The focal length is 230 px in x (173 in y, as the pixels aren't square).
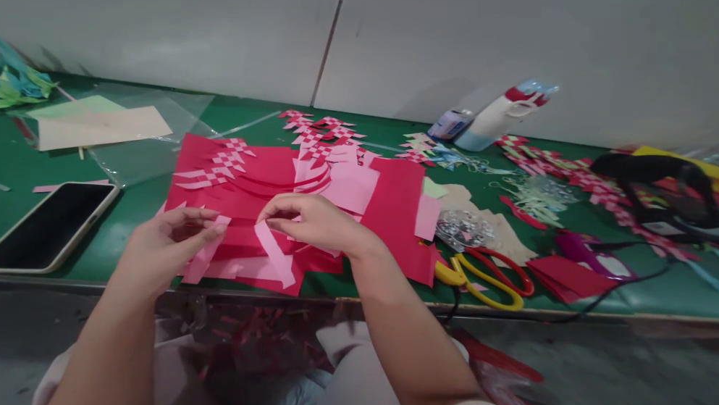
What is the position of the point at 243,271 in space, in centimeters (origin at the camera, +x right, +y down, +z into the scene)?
(-14.5, 11.9, 27.8)

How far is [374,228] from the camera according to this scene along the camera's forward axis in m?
0.370

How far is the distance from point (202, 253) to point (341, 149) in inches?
14.97

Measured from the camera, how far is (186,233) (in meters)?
0.223

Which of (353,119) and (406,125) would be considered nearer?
(353,119)

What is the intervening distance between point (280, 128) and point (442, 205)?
39.7cm

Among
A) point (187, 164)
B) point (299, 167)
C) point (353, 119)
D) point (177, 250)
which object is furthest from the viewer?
point (353, 119)

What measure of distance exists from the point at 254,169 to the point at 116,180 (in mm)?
220

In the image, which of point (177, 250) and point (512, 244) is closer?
point (177, 250)

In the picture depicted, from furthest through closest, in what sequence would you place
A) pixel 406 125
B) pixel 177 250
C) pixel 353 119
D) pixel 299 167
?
pixel 406 125
pixel 353 119
pixel 299 167
pixel 177 250

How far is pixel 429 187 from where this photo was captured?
1.658 ft

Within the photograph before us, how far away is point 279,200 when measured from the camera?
240 mm

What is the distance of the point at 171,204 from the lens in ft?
0.939

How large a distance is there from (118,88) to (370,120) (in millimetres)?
640

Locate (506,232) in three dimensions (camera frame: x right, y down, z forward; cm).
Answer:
(23.8, 6.5, 48.1)

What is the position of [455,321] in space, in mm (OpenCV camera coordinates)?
(328, 568, 1014)

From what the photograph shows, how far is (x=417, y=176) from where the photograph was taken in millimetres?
494

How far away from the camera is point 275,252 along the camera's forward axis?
0.685 feet

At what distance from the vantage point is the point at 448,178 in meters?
0.556

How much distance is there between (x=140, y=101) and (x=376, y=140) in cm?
56.4

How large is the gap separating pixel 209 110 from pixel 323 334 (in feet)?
2.097

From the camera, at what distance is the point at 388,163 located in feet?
1.655

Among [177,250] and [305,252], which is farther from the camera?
[305,252]
